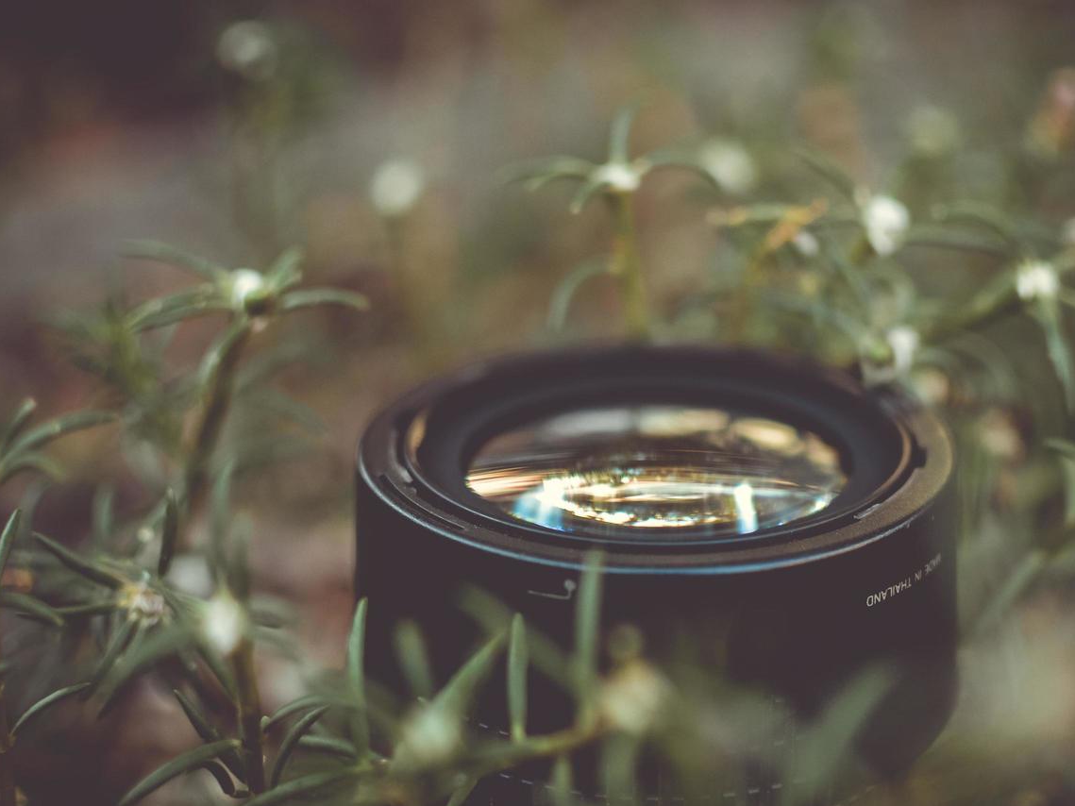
| distance from camera to the lens front glass element at (658, 472) (meters) | 0.194 |
| the lens front glass element at (658, 472) size along longest axis (meters) | 0.047 |
| the narrow green leaf at (358, 679) distance from lens (meters) | 0.155 |
